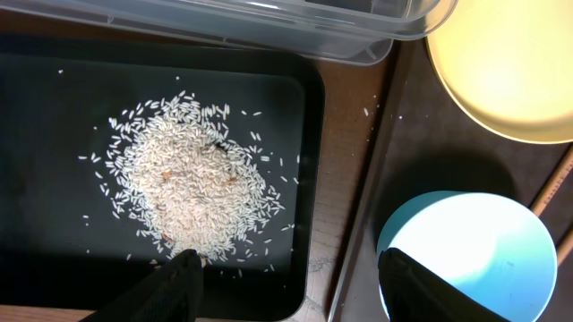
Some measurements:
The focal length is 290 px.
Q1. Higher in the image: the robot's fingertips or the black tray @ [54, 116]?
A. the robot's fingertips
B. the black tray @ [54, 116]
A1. B

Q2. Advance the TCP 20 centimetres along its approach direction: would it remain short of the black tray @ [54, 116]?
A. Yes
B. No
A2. B

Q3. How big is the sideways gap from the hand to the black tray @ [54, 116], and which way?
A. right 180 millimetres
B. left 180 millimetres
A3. B

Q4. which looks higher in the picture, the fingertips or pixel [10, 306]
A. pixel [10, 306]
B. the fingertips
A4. B

